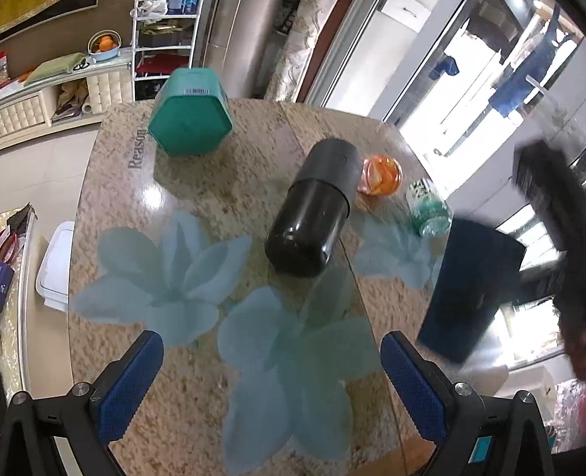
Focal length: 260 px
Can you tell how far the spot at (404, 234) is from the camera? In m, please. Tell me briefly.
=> 0.394m.
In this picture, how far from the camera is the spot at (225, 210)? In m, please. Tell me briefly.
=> 0.304m or so.
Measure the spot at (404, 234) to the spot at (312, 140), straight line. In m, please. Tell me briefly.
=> Somewhere around 0.222m.
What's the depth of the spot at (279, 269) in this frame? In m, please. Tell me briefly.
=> Somewhere near 0.276m.
